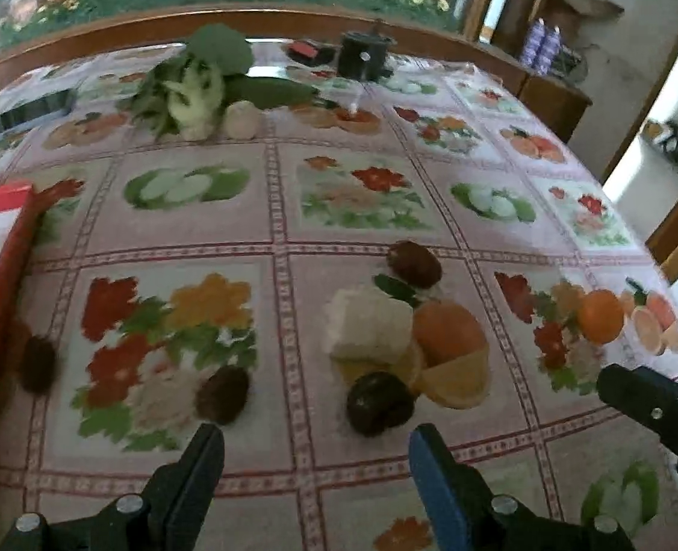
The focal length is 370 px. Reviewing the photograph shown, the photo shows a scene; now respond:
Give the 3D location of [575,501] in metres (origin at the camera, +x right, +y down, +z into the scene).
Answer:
(0.127, 0.110, 0.137)

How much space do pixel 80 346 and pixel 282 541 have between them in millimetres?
128

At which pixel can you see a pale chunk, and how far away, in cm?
(369, 325), 15.6 cm

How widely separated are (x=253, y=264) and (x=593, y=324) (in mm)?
214

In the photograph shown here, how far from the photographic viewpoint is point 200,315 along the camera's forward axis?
0.168 meters

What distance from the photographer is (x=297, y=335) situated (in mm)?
171

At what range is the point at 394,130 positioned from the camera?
33.7 cm

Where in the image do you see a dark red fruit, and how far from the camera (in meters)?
(415, 263), 0.198 meters

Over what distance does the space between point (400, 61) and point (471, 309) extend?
18.56 inches

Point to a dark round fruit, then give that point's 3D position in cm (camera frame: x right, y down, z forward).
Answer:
(379, 410), at (1.6, 5.3, 13.8)

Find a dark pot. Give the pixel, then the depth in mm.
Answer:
[363, 55], 400 mm

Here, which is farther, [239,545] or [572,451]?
[572,451]

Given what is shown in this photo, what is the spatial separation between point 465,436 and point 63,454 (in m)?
0.181

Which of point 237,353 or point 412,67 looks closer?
point 237,353

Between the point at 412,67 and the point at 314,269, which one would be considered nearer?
the point at 314,269

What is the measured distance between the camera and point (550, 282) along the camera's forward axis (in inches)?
9.41

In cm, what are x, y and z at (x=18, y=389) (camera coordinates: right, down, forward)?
(-15.2, 4.7, 12.0)

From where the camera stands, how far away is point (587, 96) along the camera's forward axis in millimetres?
1199

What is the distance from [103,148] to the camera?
0.823 ft

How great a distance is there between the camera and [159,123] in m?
0.265

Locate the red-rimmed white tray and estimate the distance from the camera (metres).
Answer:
(2, 281), 0.130 metres

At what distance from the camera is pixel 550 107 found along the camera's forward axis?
1.218 meters
